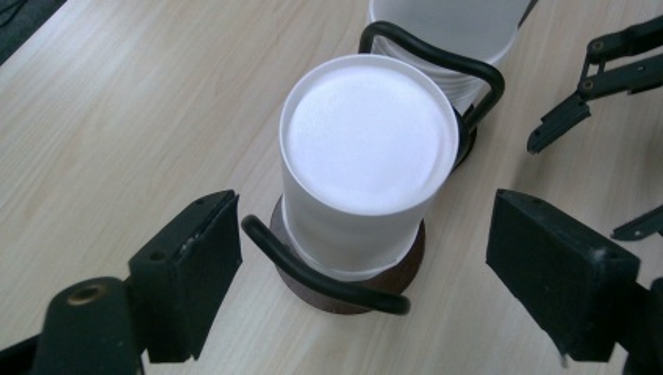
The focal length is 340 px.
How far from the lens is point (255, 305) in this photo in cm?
22.8

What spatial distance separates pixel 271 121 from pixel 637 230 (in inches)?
9.63

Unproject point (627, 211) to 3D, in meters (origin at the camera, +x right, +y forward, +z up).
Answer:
(0.222, 0.253, -0.018)

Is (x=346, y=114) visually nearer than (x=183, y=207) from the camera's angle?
Yes

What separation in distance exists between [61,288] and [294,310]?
0.161m

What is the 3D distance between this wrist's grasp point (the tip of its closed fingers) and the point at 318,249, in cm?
4.8

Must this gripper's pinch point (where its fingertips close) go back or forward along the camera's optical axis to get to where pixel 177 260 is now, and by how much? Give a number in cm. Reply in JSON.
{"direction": "back", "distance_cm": 4.9}

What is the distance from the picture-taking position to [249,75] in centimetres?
28.6

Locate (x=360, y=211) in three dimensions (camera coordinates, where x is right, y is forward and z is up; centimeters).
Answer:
(0.9, 10.4, -0.7)

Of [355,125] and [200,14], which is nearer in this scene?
[355,125]

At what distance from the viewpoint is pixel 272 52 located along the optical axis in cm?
29.4

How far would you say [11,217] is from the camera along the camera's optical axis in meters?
0.245

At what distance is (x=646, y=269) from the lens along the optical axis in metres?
0.239

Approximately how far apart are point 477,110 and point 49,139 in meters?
0.311

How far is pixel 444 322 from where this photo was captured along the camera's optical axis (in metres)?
0.226

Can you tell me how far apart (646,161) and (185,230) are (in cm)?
34.1

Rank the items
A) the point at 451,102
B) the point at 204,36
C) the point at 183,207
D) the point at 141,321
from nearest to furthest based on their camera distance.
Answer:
the point at 141,321
the point at 451,102
the point at 183,207
the point at 204,36

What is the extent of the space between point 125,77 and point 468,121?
27.4 centimetres

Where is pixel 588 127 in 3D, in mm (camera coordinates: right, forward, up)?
(210, 275, 50)

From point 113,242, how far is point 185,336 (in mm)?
215

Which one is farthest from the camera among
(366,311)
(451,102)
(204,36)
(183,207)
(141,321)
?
(204,36)

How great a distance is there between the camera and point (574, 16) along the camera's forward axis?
0.311 meters

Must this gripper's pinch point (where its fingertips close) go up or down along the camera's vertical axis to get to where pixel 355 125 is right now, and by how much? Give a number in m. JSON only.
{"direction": "up", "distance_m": 0.028}

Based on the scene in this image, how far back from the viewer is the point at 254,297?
23.0cm

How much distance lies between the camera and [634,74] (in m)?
0.184

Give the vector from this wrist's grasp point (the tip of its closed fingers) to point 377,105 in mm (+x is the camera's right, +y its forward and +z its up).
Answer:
(6, 3, 36)

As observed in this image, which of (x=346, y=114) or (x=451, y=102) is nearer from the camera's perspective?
(x=346, y=114)
